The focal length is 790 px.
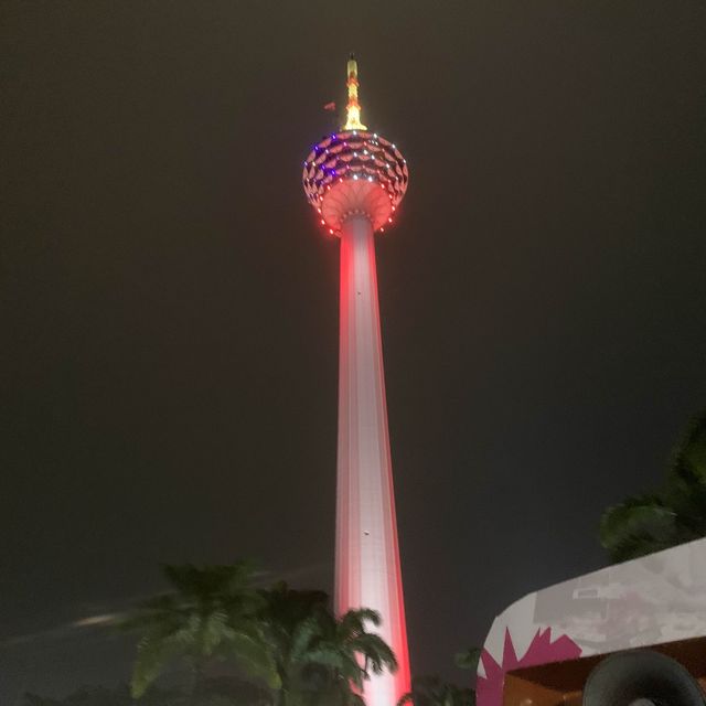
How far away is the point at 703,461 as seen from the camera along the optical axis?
22484 millimetres

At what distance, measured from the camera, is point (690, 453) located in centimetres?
2309

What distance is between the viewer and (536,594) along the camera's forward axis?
10406mm

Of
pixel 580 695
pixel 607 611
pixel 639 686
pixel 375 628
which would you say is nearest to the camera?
pixel 639 686

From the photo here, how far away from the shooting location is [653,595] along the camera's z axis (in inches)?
379

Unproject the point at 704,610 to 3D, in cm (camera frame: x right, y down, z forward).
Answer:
(413, 303, 923)

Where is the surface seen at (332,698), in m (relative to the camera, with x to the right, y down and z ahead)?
(-0.66, 11.15, 25.33)

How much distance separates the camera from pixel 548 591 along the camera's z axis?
1038 cm

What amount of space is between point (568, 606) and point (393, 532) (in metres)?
40.5

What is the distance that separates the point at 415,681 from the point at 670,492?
938 inches

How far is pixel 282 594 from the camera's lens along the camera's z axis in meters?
27.5

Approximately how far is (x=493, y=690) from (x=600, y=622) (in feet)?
5.87

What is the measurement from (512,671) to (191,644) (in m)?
18.2

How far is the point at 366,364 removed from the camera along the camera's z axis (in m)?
54.8

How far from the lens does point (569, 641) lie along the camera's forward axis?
32.3ft

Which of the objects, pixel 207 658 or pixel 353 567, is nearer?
pixel 207 658

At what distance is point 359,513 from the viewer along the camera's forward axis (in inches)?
1930

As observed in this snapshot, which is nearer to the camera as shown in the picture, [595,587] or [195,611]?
[595,587]

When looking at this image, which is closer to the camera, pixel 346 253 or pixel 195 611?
pixel 195 611

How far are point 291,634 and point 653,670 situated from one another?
21.4 metres

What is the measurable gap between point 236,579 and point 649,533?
12.9m

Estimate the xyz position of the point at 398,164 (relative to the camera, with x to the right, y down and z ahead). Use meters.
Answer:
(3.98, -16.35, 68.31)

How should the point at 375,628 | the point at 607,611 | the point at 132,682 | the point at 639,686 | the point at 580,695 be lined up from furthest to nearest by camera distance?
the point at 375,628 → the point at 132,682 → the point at 607,611 → the point at 580,695 → the point at 639,686
